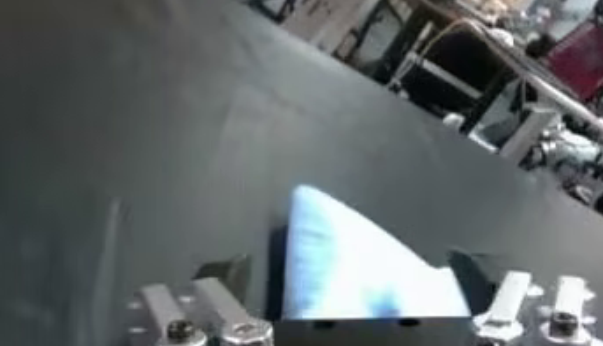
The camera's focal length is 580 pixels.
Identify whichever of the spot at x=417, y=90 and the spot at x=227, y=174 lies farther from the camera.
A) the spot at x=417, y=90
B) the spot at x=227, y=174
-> A) the spot at x=417, y=90
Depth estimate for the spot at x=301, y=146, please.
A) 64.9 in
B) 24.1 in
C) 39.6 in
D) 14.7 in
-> D) 14.7 in
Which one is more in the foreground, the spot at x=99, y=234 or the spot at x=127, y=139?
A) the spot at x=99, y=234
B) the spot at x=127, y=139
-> A) the spot at x=99, y=234
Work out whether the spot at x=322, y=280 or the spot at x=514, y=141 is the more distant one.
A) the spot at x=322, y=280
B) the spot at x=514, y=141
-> B) the spot at x=514, y=141
